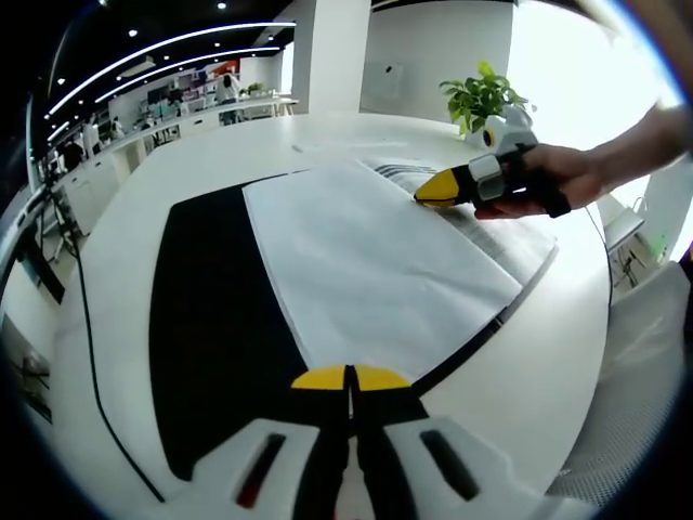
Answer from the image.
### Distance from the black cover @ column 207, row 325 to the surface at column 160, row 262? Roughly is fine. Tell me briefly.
Roughly 10cm in a straight line.

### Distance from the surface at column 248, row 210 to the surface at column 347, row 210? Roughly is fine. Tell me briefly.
Roughly 11cm in a straight line.

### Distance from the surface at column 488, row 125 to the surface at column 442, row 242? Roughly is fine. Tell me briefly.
Roughly 17cm in a straight line.

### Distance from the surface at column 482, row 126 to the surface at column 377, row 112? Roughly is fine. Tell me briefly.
Roughly 286cm in a straight line.

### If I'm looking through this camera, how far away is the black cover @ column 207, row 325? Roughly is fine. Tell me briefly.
The camera is 13cm from the black cover @ column 207, row 325.

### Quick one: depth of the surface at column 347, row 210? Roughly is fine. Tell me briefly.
It's 24cm away.

